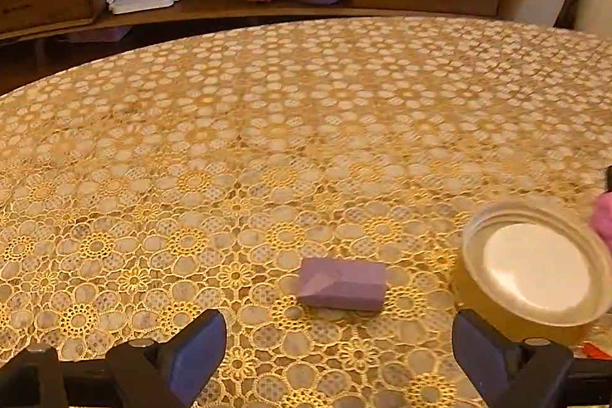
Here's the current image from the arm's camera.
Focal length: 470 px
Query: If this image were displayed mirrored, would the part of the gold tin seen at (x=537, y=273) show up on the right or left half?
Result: left
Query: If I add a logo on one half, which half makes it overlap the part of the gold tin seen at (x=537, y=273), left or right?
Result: right
